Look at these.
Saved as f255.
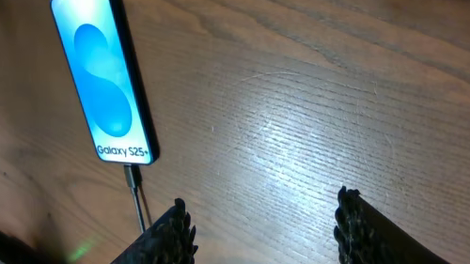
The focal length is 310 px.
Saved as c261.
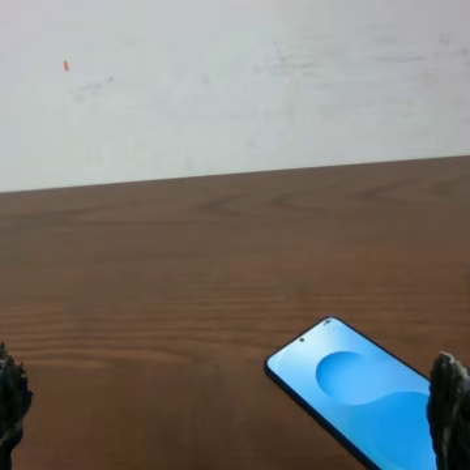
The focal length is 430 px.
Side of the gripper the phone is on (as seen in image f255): left
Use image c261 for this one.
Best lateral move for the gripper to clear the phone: left.
